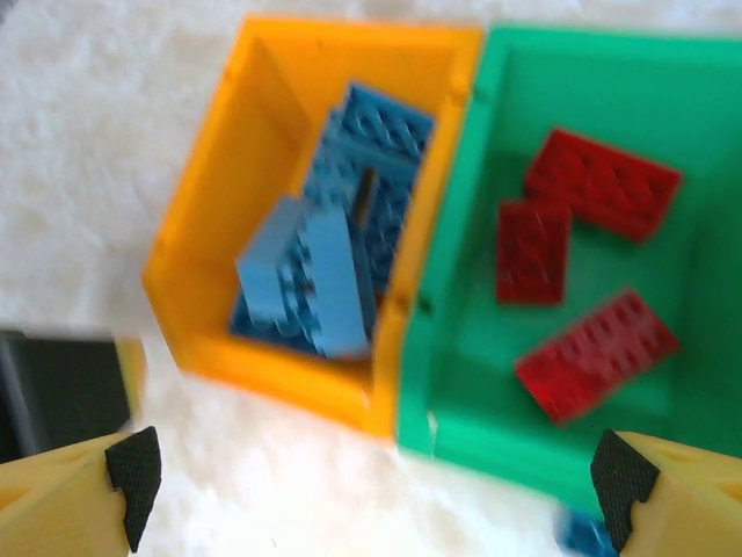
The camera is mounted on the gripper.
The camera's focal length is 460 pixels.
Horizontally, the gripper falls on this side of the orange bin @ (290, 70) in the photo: right
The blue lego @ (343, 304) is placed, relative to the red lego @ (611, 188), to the left in this shot.
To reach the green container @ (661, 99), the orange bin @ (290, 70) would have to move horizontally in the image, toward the right.
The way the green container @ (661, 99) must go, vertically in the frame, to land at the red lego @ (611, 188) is down.
